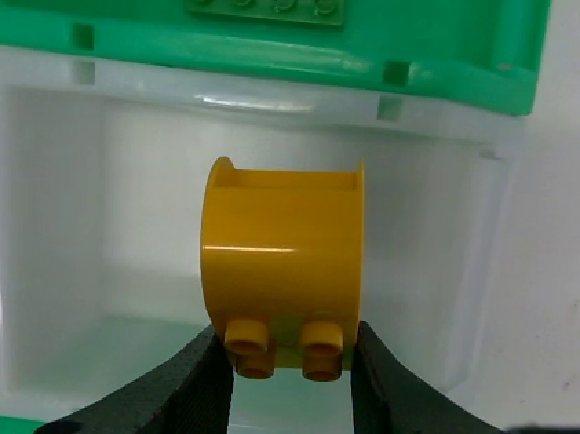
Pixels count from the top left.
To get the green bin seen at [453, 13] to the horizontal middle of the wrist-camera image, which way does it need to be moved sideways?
Left

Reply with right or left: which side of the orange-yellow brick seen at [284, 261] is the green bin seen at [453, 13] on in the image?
Right

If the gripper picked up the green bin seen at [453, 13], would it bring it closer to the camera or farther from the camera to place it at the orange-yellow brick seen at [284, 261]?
Closer

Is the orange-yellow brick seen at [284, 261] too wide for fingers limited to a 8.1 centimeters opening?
Nope

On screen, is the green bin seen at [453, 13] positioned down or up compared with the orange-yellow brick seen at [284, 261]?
Up

